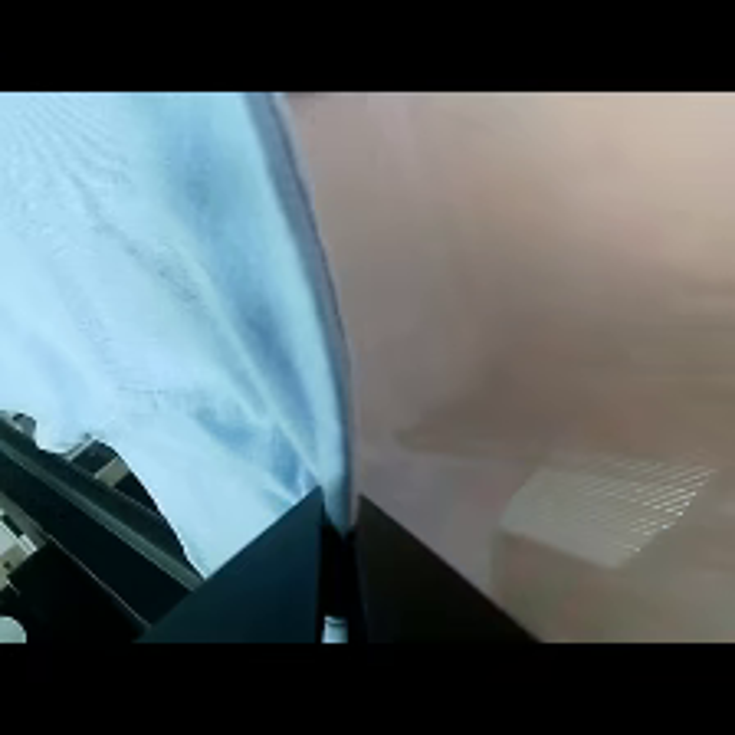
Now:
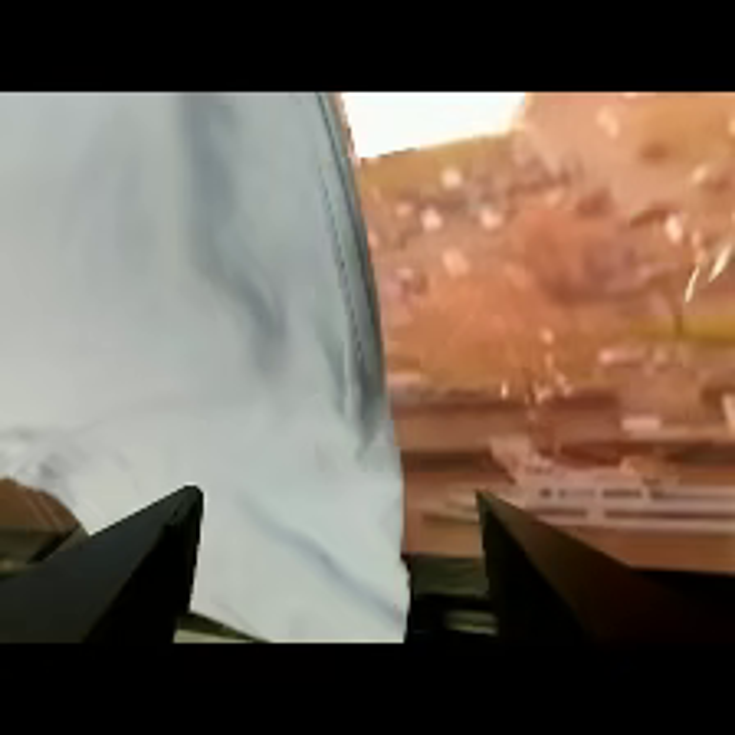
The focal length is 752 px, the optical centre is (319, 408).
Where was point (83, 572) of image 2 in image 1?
on the gripper
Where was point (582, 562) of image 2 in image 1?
on the gripper
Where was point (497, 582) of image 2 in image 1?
on the gripper
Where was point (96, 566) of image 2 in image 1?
on the gripper
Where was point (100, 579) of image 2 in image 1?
on the gripper
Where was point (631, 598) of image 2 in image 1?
on the gripper
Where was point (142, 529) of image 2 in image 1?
on the gripper
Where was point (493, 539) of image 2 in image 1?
on the gripper
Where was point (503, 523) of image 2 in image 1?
on the gripper
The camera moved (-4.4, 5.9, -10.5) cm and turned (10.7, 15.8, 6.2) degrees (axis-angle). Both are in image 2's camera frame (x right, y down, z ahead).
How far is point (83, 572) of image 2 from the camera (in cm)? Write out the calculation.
Match in image 1: it moves with the camera, so can't triangulate
Depth ≈ 14.5 cm
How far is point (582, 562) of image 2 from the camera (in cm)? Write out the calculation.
Match in image 1: it moves with the camera, so can't triangulate
Depth ≈ 15.3 cm
